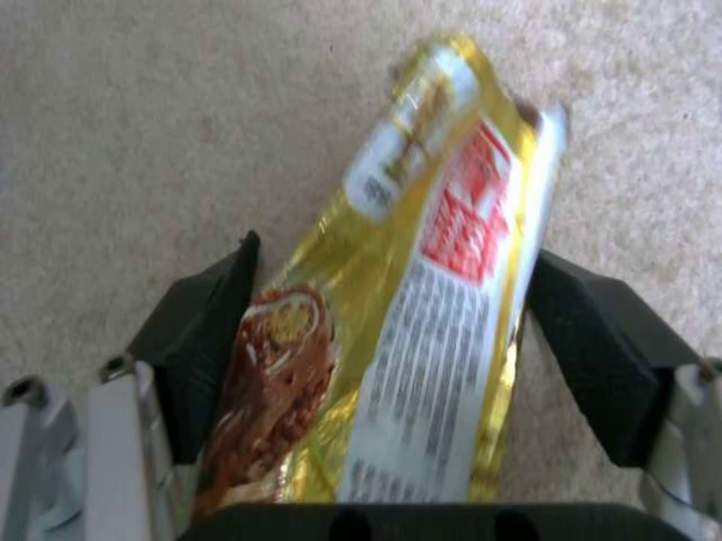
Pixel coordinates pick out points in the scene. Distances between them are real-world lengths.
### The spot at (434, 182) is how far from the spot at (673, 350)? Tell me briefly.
Close to 6.1 cm.

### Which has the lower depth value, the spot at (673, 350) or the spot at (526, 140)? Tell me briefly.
Looks like the spot at (673, 350).

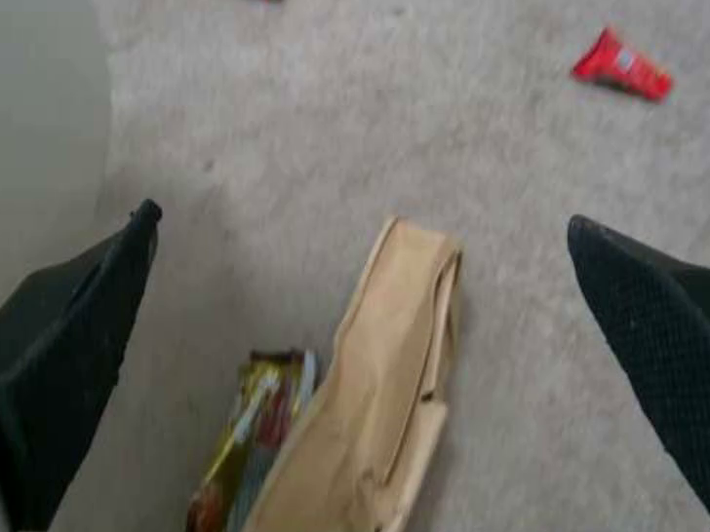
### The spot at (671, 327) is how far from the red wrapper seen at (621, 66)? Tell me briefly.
Close to 35.7 cm.

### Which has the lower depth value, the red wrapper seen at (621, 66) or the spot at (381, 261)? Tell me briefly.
Looks like the spot at (381, 261).

